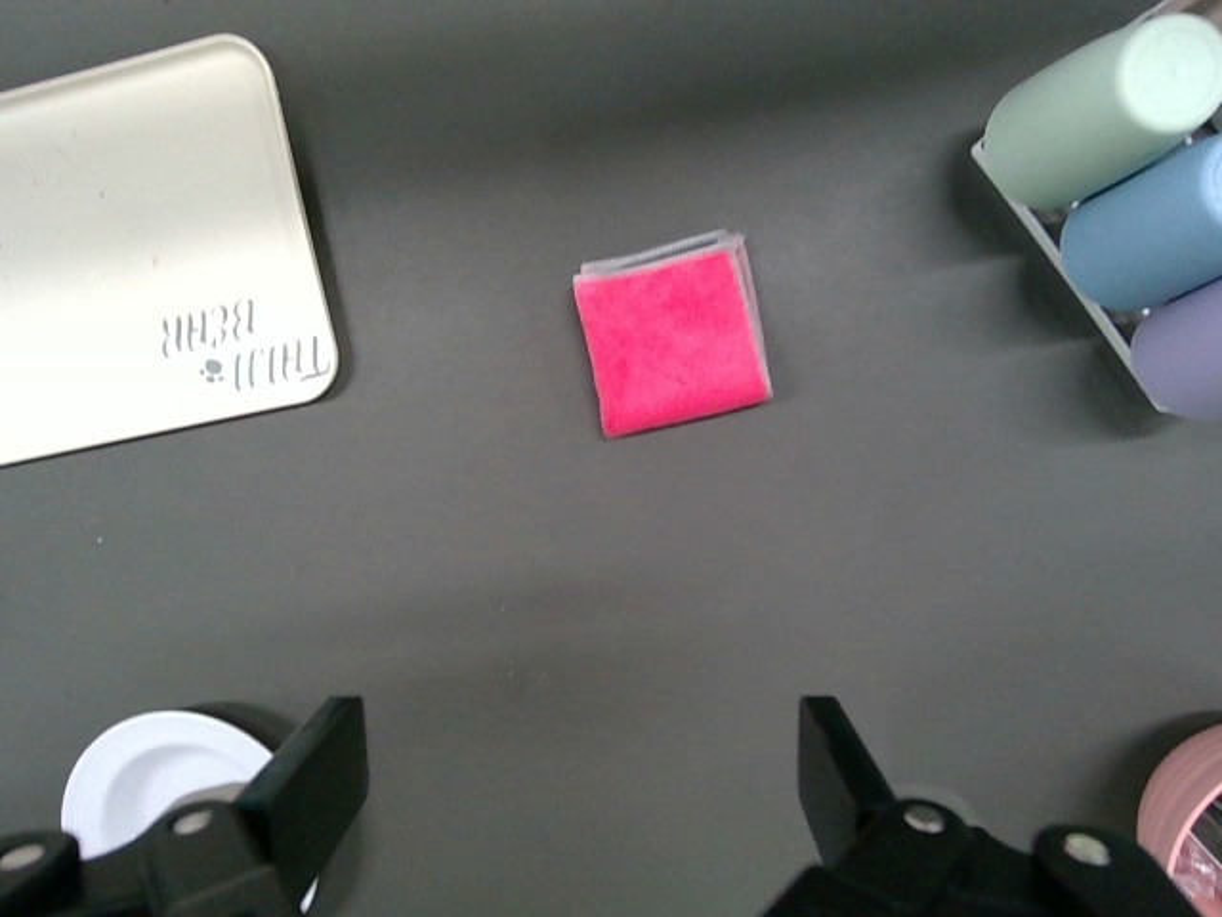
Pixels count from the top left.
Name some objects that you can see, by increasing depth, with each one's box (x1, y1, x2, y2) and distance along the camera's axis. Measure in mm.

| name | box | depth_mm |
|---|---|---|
| green cup | [983, 13, 1222, 210] | 339 |
| blue cup | [1060, 136, 1222, 311] | 379 |
| purple cup | [1132, 279, 1222, 420] | 409 |
| pink round container | [1138, 726, 1222, 917] | 470 |
| white tray | [972, 139, 1165, 413] | 478 |
| pink folded cloth | [575, 231, 771, 437] | 508 |
| white tray | [0, 36, 338, 464] | 557 |
| white round dish | [61, 711, 271, 860] | 601 |

